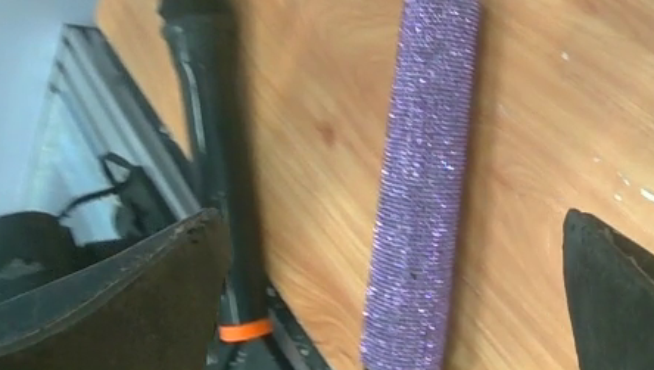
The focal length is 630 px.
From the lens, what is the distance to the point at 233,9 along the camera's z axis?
458 millimetres

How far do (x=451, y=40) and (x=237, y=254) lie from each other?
22.0 cm

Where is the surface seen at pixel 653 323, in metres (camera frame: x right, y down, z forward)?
(0.046, 0.020, 0.084)

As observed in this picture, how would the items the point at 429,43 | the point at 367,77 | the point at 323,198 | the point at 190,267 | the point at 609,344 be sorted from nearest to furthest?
the point at 609,344, the point at 190,267, the point at 429,43, the point at 367,77, the point at 323,198

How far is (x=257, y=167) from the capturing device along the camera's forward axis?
0.45 metres

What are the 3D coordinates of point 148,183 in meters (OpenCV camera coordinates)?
(-0.147, -0.002, 0.555)

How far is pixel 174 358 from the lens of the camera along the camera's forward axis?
4.88 inches

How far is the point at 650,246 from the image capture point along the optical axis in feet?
0.79

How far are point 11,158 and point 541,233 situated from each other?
655mm

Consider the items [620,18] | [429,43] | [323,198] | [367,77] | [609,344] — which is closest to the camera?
[609,344]

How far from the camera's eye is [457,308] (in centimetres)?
32.0

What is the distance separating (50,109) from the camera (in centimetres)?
72.6

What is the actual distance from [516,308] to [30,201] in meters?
0.66

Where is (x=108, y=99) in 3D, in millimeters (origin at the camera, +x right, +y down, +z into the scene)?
(-200, -80, 615)

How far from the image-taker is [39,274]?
425mm

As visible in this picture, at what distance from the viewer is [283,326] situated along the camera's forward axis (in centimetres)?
44.0

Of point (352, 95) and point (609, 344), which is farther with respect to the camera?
point (352, 95)

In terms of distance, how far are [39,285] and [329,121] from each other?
207 millimetres

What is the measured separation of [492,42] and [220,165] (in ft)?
0.69

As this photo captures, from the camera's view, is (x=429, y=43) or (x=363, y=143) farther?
(x=363, y=143)

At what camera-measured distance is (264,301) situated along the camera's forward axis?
43.6cm

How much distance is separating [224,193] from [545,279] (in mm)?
228

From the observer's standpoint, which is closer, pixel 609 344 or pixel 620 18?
pixel 609 344
